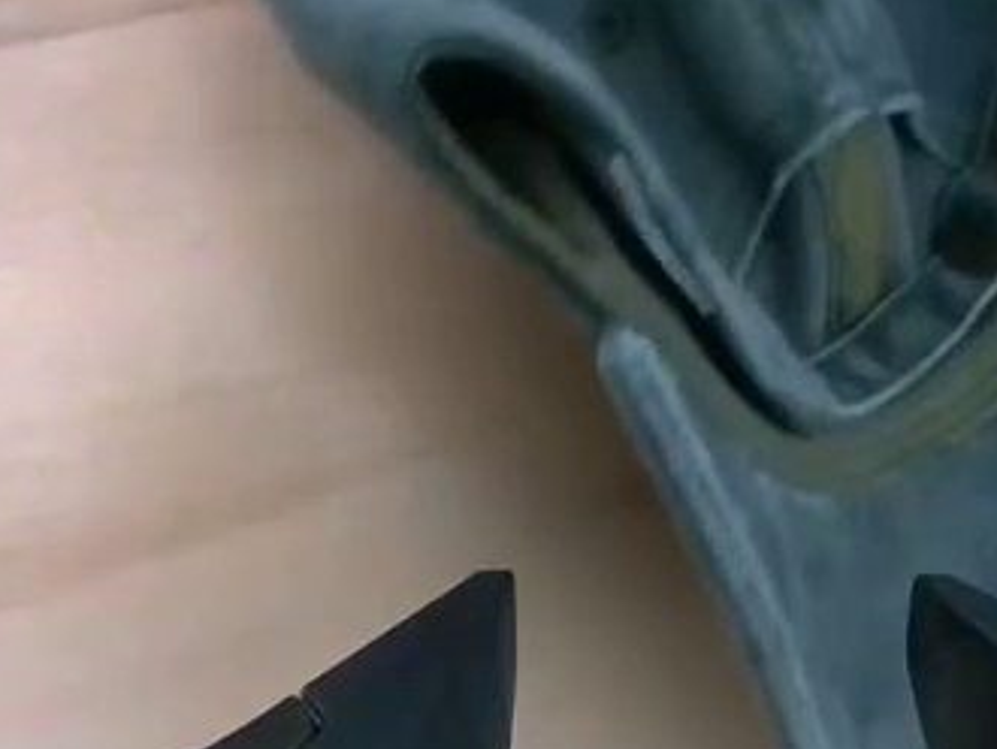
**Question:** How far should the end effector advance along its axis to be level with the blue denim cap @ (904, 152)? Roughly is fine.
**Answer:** 4 inches.

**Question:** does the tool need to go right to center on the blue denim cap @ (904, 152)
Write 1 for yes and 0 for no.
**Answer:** 1

